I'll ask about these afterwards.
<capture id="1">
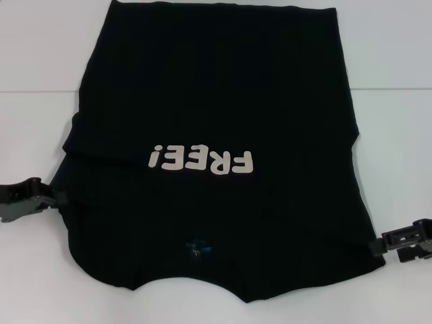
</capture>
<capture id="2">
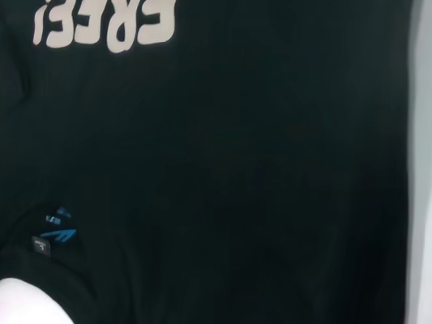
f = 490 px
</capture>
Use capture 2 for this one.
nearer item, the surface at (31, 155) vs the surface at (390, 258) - The surface at (390, 258).
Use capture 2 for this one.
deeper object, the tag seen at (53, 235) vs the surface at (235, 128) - The tag seen at (53, 235).
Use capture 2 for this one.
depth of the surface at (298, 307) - 23 centimetres.
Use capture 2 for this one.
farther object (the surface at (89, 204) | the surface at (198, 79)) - The surface at (89, 204).
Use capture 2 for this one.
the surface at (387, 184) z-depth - 22 centimetres.
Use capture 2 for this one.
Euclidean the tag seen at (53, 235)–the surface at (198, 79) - 17 centimetres.
